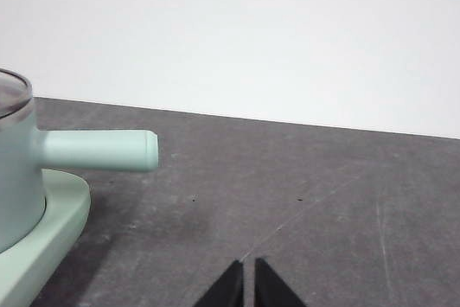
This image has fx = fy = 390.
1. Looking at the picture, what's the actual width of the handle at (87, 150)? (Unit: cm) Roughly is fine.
Around 3 cm across.
